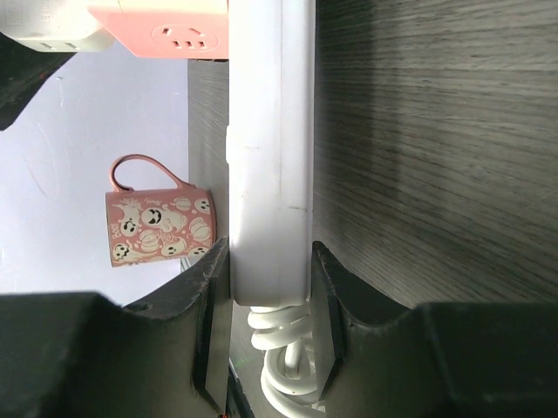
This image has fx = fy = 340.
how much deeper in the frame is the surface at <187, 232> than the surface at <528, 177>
~11.6 in
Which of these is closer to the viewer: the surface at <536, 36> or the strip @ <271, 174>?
the surface at <536, 36>
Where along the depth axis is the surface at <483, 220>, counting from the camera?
~4.2 in
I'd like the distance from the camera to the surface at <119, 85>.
~20.5 in
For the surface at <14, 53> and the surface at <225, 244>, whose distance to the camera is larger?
the surface at <14, 53>
